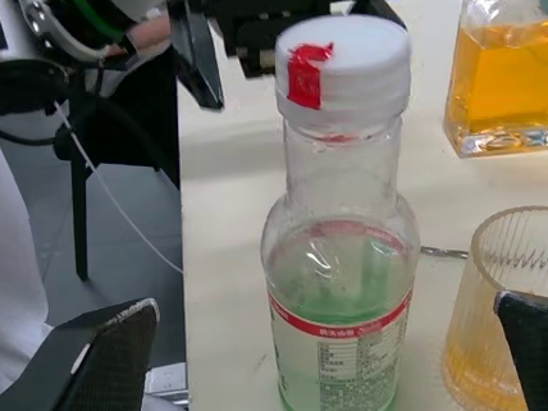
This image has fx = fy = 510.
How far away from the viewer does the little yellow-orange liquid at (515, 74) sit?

37.8 centimetres

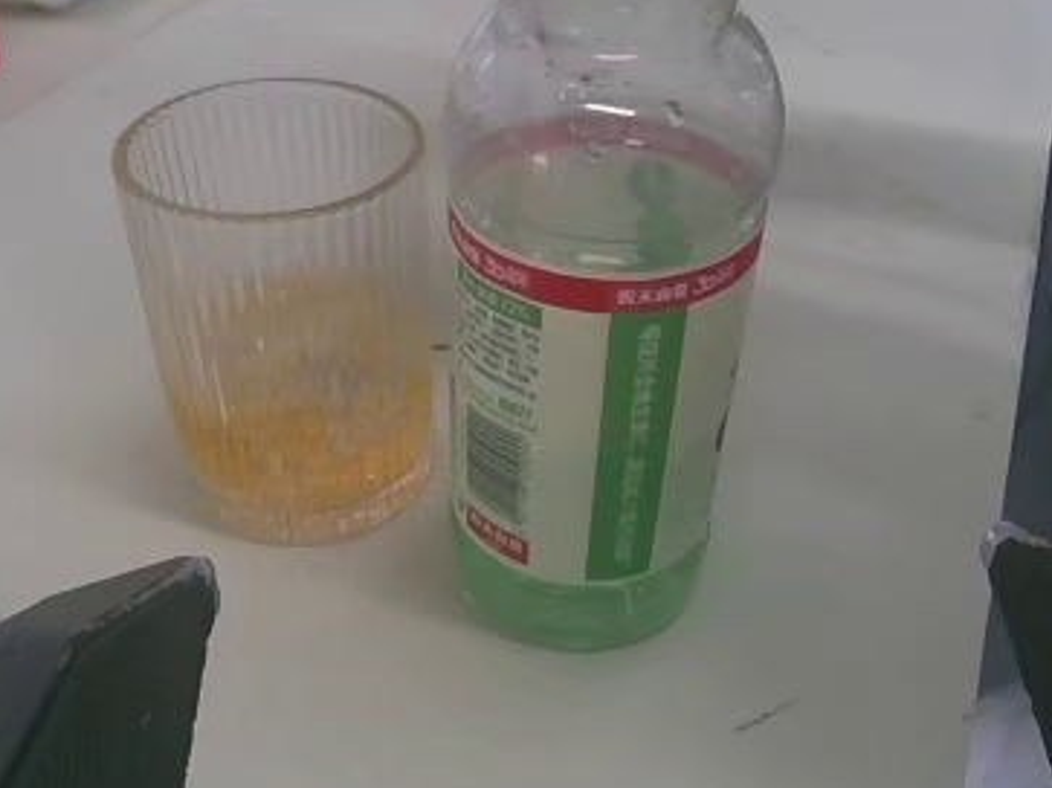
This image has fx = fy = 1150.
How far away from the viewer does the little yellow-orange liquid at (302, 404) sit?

26.3 centimetres

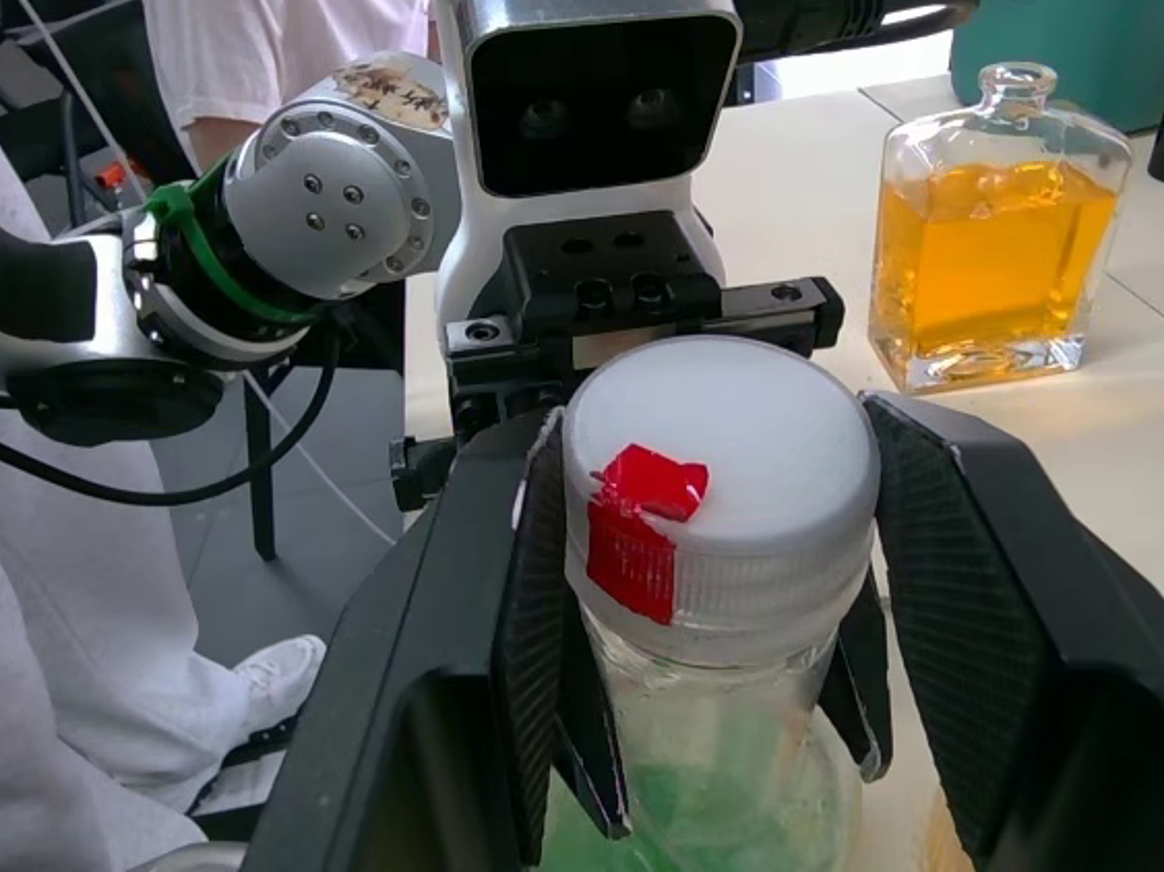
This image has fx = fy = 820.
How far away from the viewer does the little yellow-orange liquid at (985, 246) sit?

34.7 centimetres

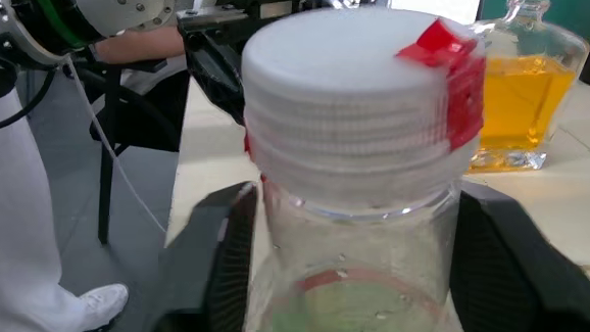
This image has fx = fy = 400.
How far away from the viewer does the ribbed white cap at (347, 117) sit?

5.9 centimetres

